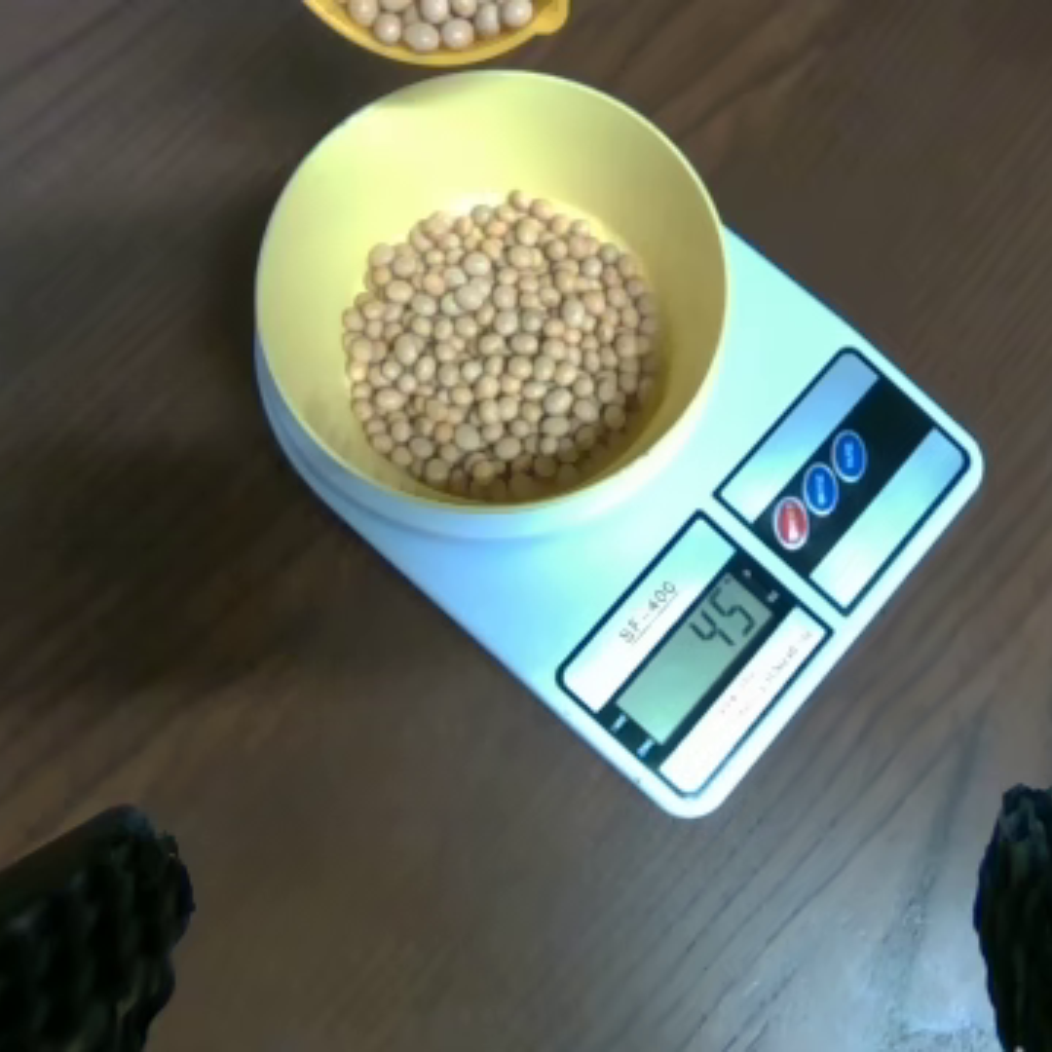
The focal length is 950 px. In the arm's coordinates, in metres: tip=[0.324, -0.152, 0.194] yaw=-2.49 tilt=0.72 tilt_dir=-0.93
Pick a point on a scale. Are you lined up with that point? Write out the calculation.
Scale: pixel (673, 615)
Spot straight below the gripper: (571, 812)
Error right in the image ≈ 0.029 m
Error up in the image ≈ 0.058 m
Image right, in the arm's axes = (cos(yaw), sin(yaw)) = (cos(-2.49), sin(-2.49)) = (-0.795, -0.606)
Image up, in the arm's axes = (-sin(yaw), cos(yaw)) = (0.606, -0.795)
Move = error right × image right + error up × image up = 0.029 × (-0.795, -0.606) + 0.058 × (0.606, -0.795) = (0.012, -0.064) m
Goal = tip + move = (0.324, -0.152) + (0.012, -0.064) = (0.336, -0.216) m
Distance to move = √(0.012² + (-0.064)²) = 0.065 m
Lined up (within 0.02 m)? 0.065 ≥ 0.02, so no
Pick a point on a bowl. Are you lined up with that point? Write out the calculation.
Bowl: pixel (471, 135)
Spot straight below the gripper: (571, 812)
Error right in the image ≈ -0.031 m
Error up in the image ≈ 0.187 m
Image right, in the arm's axes = (cos(yaw), sin(yaw)) = (cos(-2.49), sin(-2.49)) = (-0.795, -0.606)
Image up, in the arm's axes = (-sin(yaw), cos(yaw)) = (0.606, -0.795)
Move = error right × image right + error up × image up = -0.031 × (-0.795, -0.606) + 0.187 × (0.606, -0.795) = (0.138, -0.130) m
Goal = tip + move = (0.324, -0.152) + (0.138, -0.130) = (0.462, -0.282) m
Distance to move = √(0.138² + (-0.130)²) = 0.190 m
Lined up (within 0.02 m)? 0.190 ≥ 0.02, so no
